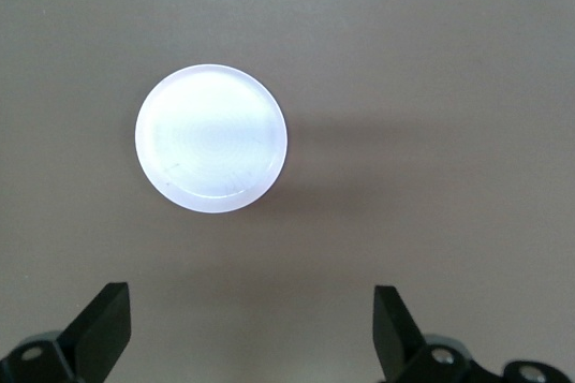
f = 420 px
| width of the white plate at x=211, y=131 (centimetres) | 18.6 |
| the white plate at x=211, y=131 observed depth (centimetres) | 51.8 |
